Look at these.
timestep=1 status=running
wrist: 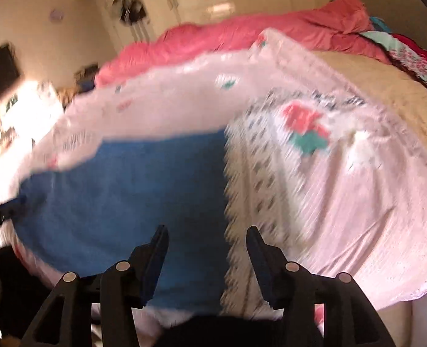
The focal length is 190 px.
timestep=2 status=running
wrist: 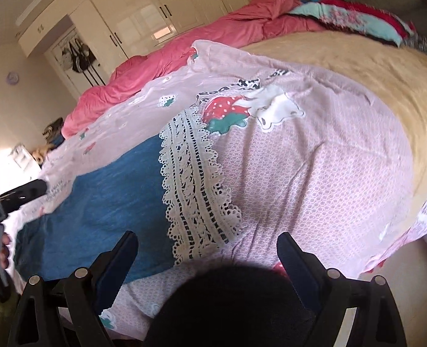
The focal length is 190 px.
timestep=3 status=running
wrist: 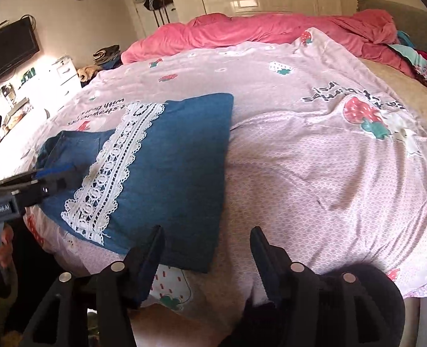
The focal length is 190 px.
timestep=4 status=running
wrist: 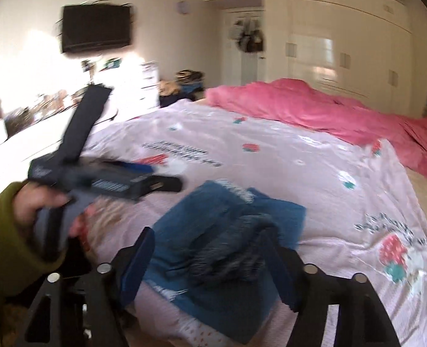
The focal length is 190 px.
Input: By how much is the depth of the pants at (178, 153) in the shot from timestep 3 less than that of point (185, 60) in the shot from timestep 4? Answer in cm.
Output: 218.7 centimetres
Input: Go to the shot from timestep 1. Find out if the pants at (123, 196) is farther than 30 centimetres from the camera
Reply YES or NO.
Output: NO
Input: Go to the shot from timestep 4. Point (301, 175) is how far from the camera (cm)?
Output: about 42.7 centimetres
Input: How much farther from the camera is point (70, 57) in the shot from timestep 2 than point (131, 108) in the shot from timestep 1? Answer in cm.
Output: 167.2 centimetres
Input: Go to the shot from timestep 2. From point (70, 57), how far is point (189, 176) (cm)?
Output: about 377.1 centimetres
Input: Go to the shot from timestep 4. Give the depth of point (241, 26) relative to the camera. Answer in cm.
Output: about 262.1 centimetres
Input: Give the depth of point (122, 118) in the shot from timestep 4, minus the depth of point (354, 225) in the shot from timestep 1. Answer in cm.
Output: 132.3 centimetres
